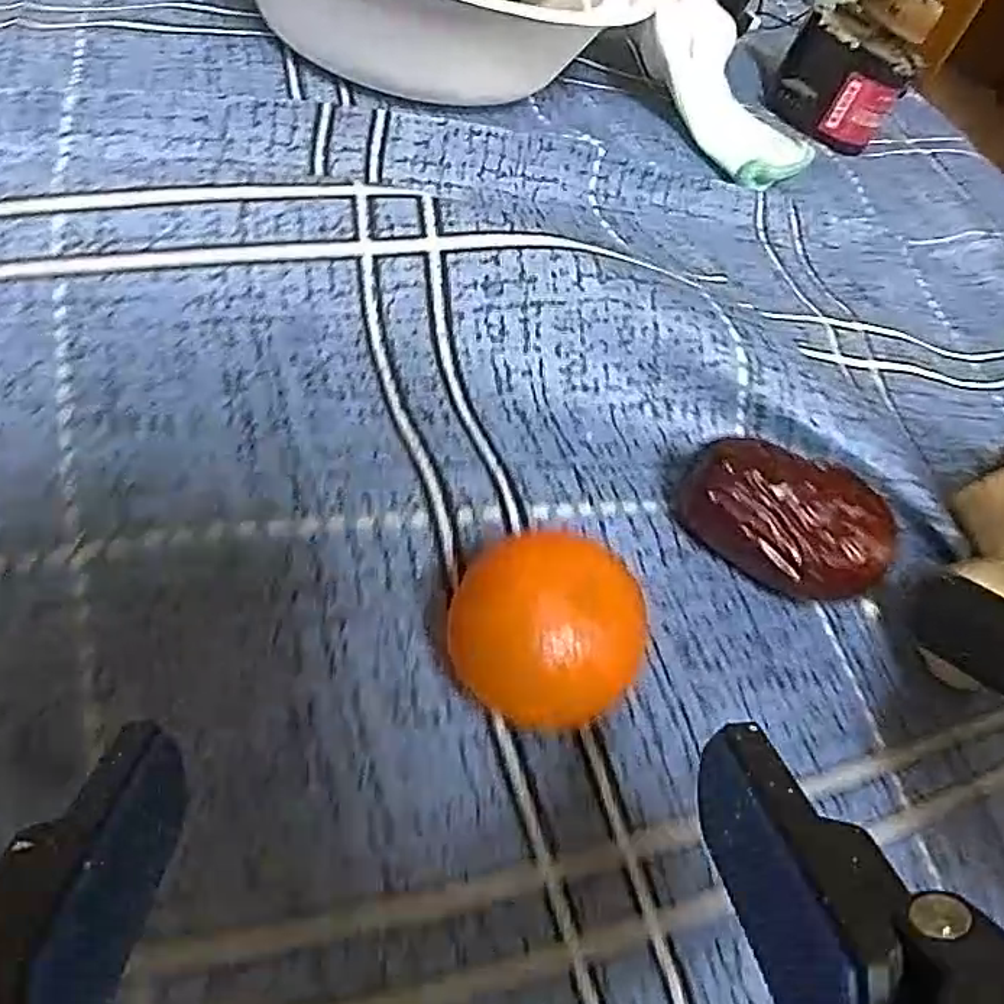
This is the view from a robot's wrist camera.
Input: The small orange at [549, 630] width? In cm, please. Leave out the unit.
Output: 3.4
